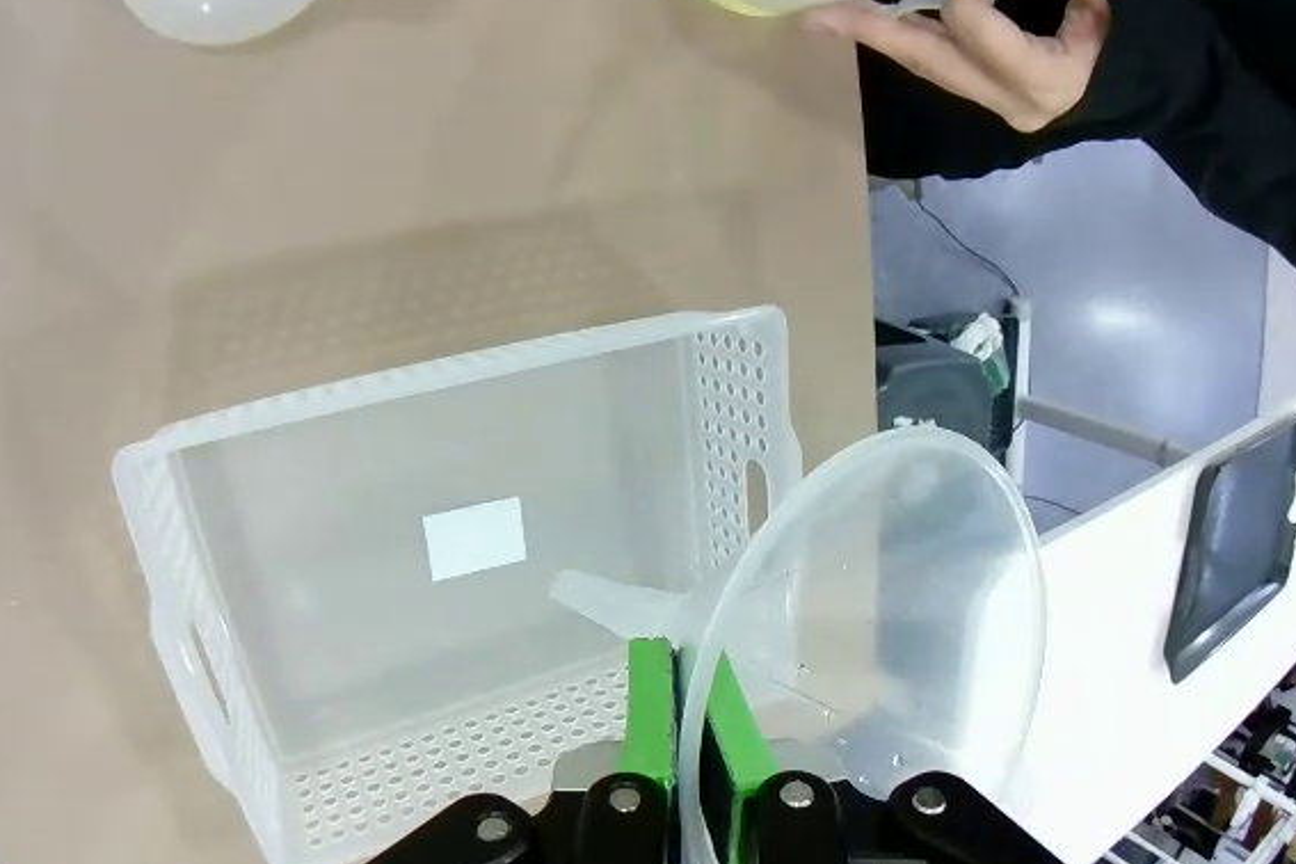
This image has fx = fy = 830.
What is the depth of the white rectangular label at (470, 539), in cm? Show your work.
Physical span ≈ 5.1 cm
Edge pixels: (427, 549), (523, 527)
Span in pixels = sqrt((523 - 427)^2 + (549 - 527)^2) = 98 px
Distance = focal length * physical span / span in pixels = 830 * 5.1 / 98 = 43.2 cm
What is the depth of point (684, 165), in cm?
40.6
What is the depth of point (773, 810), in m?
0.100
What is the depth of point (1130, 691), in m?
0.828
